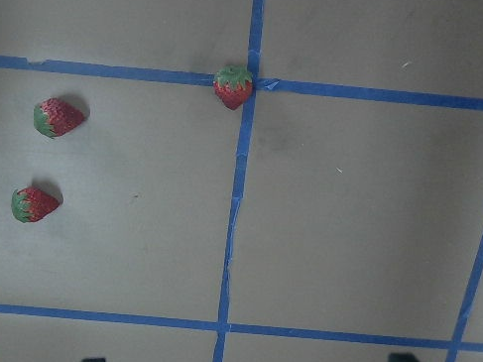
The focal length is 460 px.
I'd like to know the width of the strawberry at (233, 80). Measure in cm. Just the number. Answer: 3.1
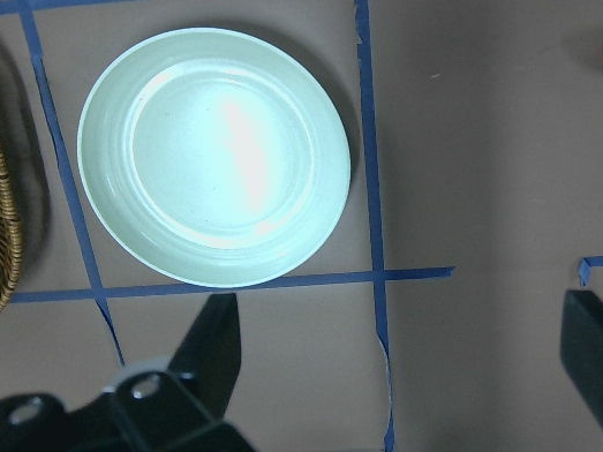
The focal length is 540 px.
I'd like to know the width of the plate. Measure in cm. Just the number. Answer: 19.6
